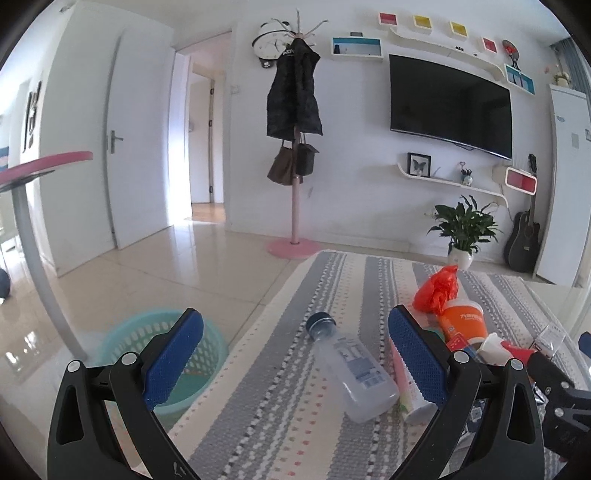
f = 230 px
Input: need distance the coat rack at [294, 148] to the spot at [247, 431]
Use metres.
Output: 1.48
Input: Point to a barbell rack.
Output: no barbell rack in this image
